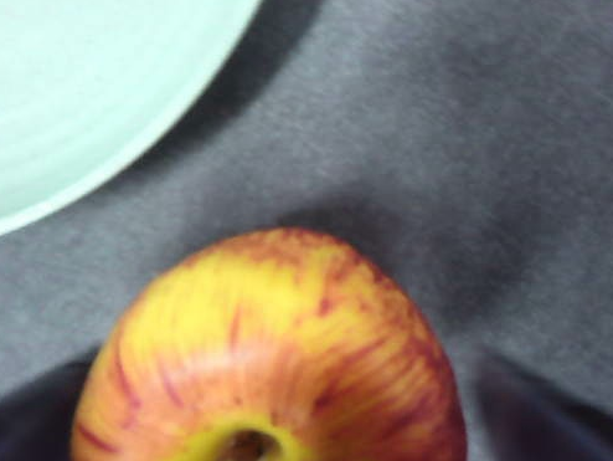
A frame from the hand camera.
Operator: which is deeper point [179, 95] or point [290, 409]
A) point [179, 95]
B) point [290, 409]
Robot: A)
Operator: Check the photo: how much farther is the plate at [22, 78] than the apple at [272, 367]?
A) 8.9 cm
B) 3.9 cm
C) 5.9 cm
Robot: C)
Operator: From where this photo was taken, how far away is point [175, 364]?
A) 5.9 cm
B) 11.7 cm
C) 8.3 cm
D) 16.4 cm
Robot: C)
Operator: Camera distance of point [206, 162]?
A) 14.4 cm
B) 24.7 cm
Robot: A)
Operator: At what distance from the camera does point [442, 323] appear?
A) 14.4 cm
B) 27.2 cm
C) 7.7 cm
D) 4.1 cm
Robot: A)
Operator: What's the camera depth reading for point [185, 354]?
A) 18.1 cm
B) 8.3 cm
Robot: B)
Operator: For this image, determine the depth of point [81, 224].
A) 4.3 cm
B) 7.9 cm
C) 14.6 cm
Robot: C)
